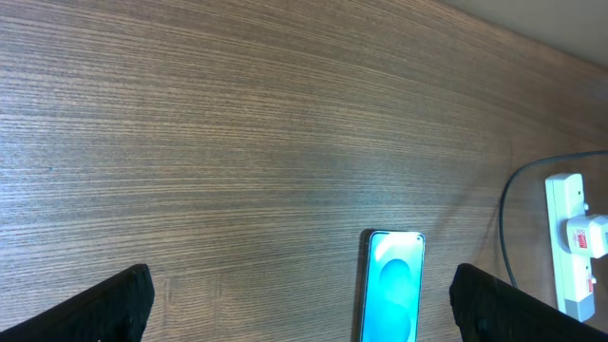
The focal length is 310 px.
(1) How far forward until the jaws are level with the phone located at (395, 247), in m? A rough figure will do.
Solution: The gripper's remaining advance to be level with the phone is 0.17 metres.
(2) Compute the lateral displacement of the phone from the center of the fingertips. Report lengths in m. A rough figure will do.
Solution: With respect to the gripper tips, the lateral displacement of the phone is 0.09 metres to the right.
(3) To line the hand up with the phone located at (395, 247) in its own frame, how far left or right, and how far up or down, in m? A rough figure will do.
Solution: To line the gripper up with the phone located at (395, 247) in its own frame, it should move 0.09 metres to the right and 0.13 metres down.
